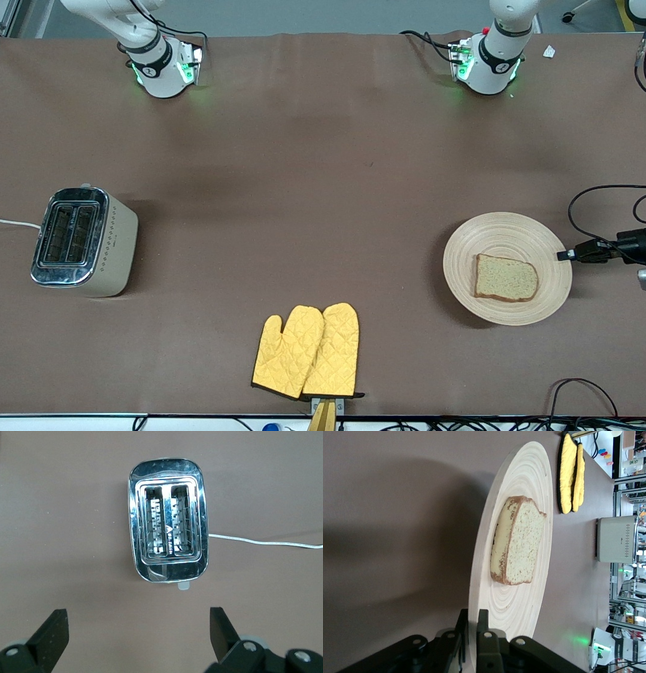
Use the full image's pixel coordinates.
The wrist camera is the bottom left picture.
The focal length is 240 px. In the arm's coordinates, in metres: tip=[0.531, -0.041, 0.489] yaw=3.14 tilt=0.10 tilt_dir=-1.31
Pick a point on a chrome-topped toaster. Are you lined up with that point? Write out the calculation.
Chrome-topped toaster: at (168, 520)
Where the gripper would land: (152, 549)
Offset right in the picture ≈ 0.034 m
Offset up in the picture ≈ 0.060 m
Picture right, in the arm's axes = (cos(yaw), sin(yaw)) = (cos(3.14), sin(3.14)) = (-1.000, 0.002)
Picture up, in the arm's axes = (-sin(yaw), cos(yaw)) = (-0.002, -1.000)
Move = offset right × picture right + offset up × picture up = 0.034 × (-1.000, 0.002) + 0.060 × (-0.002, -1.000) = (-0.034, -0.060) m
Target = tip + move = (0.531, -0.041) + (-0.034, -0.060) = (0.497, -0.101) m
Length of the move = √((-0.034)² + (-0.060)²) = 0.069 m
Lined up (within 0.02 m)? 0.069 ≥ 0.02, so no
